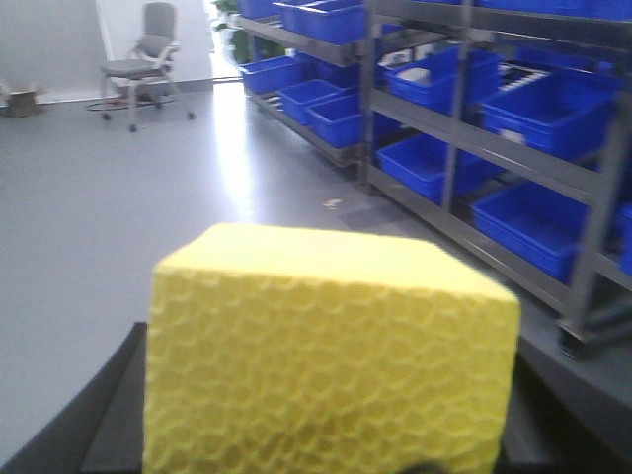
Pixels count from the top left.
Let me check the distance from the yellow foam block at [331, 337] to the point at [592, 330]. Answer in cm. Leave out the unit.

166.4

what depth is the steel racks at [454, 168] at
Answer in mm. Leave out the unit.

1885

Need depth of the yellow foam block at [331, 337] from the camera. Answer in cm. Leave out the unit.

7.5

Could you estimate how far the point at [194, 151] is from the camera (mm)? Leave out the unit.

3180

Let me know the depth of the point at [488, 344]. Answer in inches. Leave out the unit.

3.1

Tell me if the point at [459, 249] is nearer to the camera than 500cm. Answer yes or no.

Yes.

